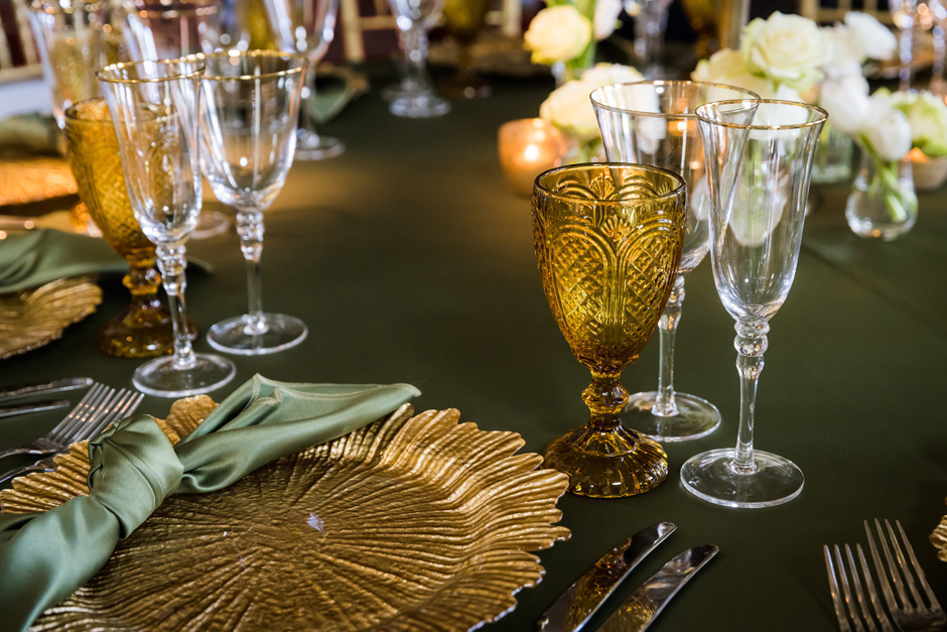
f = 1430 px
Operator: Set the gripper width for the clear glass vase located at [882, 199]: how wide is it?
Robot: From the image, the width of the clear glass vase located at [882, 199] is estimated at 63 millimetres.
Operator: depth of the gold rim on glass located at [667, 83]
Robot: The gold rim on glass located at [667, 83] lies at roughly 850 millimetres from the camera.
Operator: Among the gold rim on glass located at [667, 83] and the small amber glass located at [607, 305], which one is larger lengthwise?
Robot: Between the gold rim on glass located at [667, 83] and the small amber glass located at [607, 305], the physically larger object is the small amber glass.
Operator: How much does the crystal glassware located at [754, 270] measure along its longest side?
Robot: The overall length of the crystal glassware located at [754, 270] works out to 217 millimetres.
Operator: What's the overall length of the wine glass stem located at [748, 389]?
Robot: In real life, the wine glass stem located at [748, 389] is about 81 millimetres long.
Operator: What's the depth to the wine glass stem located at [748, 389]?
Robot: Measured from the camera, the wine glass stem located at [748, 389] is 792 millimetres away.
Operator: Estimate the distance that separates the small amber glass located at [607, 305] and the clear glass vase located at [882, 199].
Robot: Measured in 3D, the distance from the small amber glass located at [607, 305] to the clear glass vase located at [882, 199] is 486 millimetres.
